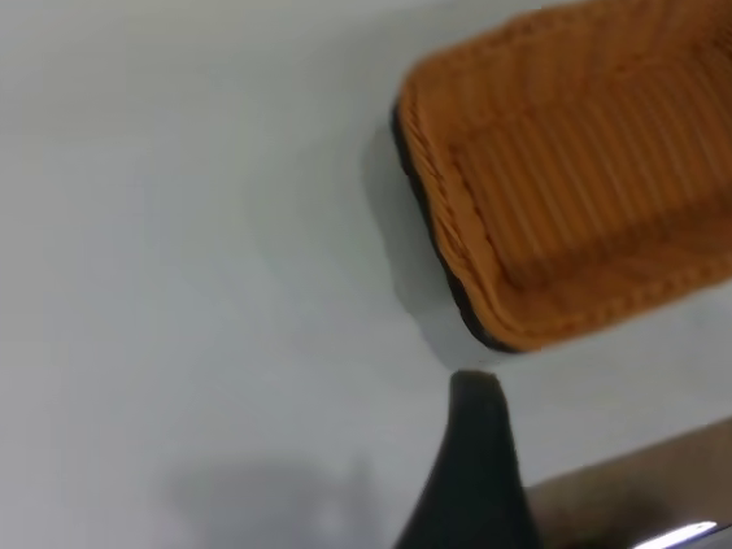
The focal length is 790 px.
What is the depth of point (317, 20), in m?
0.648
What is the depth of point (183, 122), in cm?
61.7
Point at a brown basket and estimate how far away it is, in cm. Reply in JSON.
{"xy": [598, 143], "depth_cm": 58.1}
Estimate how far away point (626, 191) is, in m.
0.574
